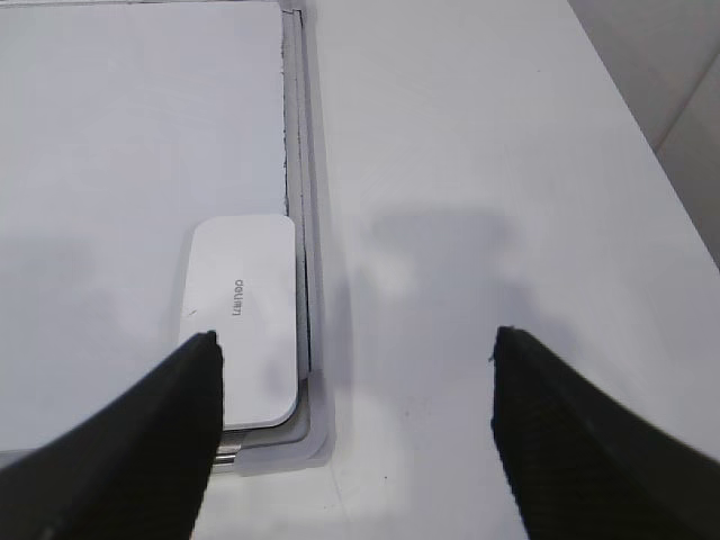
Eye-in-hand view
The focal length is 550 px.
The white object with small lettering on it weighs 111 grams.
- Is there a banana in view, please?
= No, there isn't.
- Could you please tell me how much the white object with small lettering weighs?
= 111 grams.
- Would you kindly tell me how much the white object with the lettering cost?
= I'm sorry, but I can't tell its price from the photo.
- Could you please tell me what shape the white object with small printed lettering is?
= It is a rectangle with rounded corners.
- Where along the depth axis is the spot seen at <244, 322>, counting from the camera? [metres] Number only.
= 0.292
